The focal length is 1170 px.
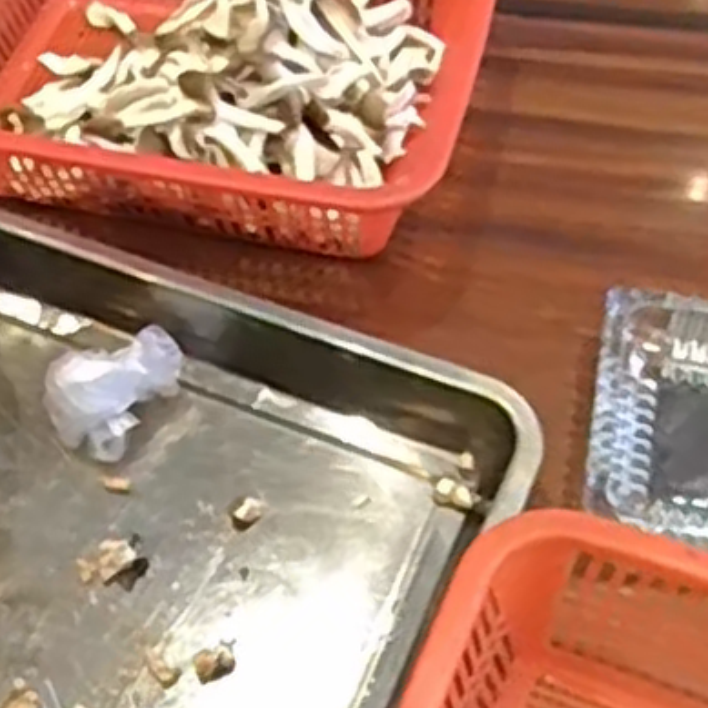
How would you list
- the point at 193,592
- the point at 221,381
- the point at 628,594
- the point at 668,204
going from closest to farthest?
the point at 628,594 < the point at 193,592 < the point at 221,381 < the point at 668,204

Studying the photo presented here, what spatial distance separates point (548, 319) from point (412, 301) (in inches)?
3.25

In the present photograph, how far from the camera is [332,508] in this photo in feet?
2.11

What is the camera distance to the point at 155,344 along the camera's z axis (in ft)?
2.11

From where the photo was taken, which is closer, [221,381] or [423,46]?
[221,381]

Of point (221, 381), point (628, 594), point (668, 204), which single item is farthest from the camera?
point (668, 204)

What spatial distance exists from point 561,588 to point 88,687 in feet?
0.79

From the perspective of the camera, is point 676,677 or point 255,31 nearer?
point 676,677

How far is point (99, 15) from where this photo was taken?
0.86 meters

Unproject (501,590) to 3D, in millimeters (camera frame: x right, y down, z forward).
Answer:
(66, 107, 540)

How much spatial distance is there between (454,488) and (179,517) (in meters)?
0.15

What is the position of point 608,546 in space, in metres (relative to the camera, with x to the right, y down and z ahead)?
(0.111, 0.085, 0.526)

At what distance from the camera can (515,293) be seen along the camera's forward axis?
0.72 metres

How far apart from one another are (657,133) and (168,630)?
0.46 m

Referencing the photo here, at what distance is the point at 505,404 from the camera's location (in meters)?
0.60

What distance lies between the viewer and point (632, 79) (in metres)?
0.81

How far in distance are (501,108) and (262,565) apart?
0.36 m

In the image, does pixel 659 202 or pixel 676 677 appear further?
pixel 659 202

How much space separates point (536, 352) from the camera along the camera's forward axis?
69.8 centimetres

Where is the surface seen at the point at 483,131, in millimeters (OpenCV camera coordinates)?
(86, -149, 789)

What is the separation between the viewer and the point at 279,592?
0.62 m

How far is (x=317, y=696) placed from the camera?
59.0 centimetres

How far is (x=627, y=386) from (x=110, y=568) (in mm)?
296
